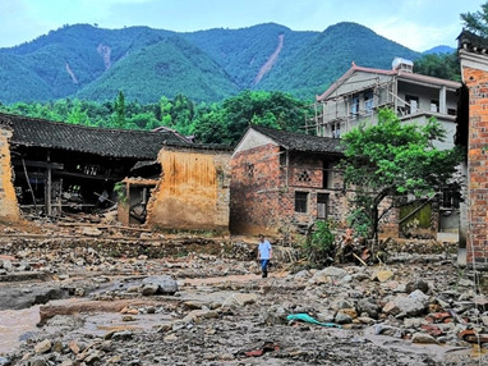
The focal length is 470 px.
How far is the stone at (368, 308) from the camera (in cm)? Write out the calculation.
Opposite edges: (356, 303), (380, 312)
Physical size ~ 34.3 cm
Apparent size = sqrt((380 - 356)**2 + (312 - 303)**2) = 26 px
Distance from the camera = focal length * physical size / apparent size = 470 * 34.3 / 26 = 620.0 cm
